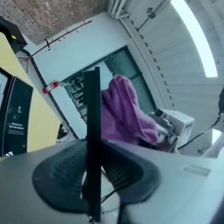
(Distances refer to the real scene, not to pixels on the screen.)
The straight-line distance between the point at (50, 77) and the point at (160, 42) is nine feet.
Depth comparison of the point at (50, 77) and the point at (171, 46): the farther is the point at (50, 77).
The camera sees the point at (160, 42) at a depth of five feet.
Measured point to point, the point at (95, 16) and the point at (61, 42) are four feet apart.
